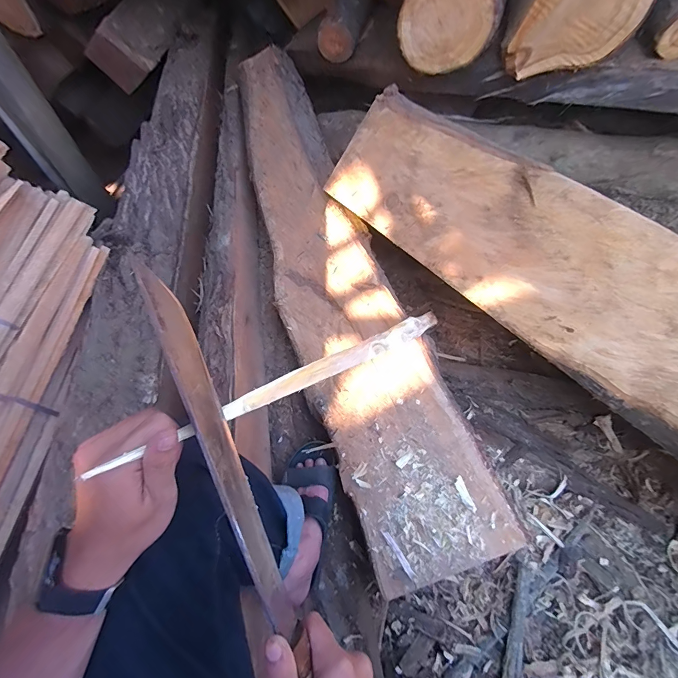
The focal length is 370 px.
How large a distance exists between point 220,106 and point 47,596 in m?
1.65

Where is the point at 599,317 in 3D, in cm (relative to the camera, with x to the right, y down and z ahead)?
(45.9, -3.7, 64.6)

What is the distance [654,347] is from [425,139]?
1.969 ft

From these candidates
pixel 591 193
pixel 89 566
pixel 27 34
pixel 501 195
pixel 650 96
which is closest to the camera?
pixel 89 566

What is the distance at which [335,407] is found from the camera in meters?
0.78

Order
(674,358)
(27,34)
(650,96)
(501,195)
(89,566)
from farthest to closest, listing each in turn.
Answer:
(27,34), (650,96), (501,195), (674,358), (89,566)

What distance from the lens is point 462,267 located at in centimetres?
77.4

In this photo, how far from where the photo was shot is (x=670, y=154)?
1.00 m

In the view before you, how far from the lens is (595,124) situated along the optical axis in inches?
46.09

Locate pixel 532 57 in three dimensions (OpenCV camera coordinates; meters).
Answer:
(0.456, -0.665, 0.868)

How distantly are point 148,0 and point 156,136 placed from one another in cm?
78.9

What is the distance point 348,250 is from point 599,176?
815 mm

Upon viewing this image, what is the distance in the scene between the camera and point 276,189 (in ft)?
3.46

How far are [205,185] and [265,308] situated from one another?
49.2 centimetres

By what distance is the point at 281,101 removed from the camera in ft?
3.83

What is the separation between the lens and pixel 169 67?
1456 millimetres

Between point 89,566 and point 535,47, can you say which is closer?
point 89,566

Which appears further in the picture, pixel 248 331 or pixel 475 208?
pixel 248 331

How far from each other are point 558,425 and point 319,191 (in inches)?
33.38

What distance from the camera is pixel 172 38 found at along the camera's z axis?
1534 millimetres

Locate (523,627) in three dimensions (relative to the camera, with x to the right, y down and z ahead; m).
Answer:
(0.356, 0.555, 0.707)

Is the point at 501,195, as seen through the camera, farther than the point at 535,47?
No

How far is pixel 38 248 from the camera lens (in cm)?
82.7
